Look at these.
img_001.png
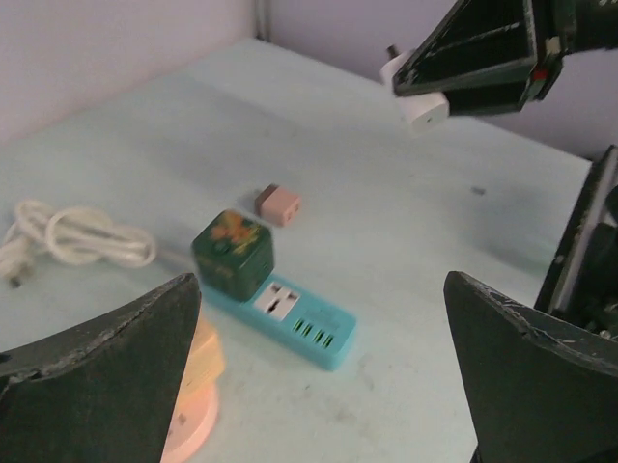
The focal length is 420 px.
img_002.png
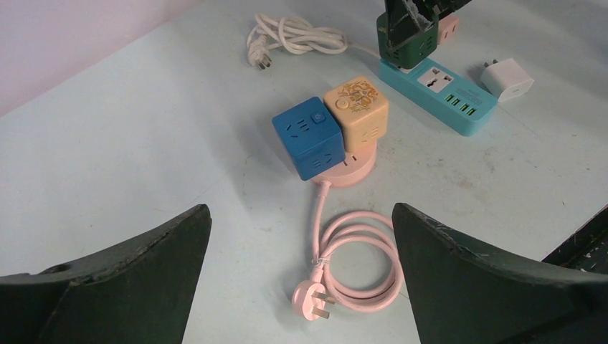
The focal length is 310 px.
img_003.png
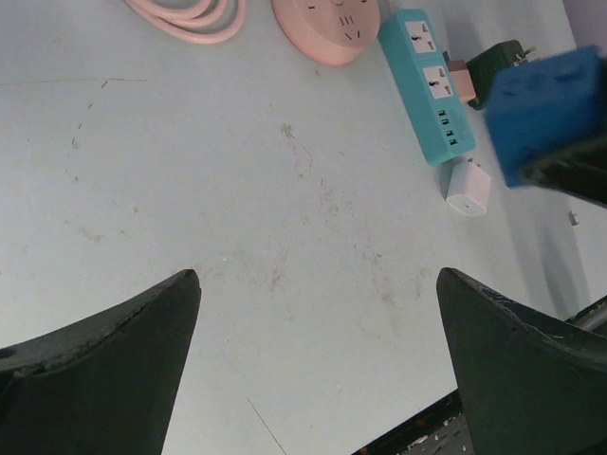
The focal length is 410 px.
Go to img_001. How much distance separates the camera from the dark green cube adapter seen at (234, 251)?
around 36.2cm
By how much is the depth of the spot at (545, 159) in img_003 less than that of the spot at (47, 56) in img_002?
31.7cm
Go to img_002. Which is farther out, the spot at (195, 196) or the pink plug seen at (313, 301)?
the spot at (195, 196)
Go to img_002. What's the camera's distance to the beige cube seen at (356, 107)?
around 32.6cm
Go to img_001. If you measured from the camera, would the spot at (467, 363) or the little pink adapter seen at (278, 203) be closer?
the spot at (467, 363)
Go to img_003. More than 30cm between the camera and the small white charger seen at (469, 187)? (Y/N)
Y
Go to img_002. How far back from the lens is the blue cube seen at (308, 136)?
around 32.0cm
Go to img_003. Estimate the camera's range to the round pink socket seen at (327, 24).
around 35.3cm
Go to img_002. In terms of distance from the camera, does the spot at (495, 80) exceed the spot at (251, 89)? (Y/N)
N
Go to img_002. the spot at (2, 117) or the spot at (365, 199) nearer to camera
the spot at (365, 199)
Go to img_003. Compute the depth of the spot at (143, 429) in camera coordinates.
around 10.5cm
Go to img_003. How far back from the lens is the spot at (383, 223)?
around 37.8cm
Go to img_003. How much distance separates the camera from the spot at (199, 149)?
around 30.5cm
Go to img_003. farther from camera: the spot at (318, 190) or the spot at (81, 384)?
the spot at (318, 190)
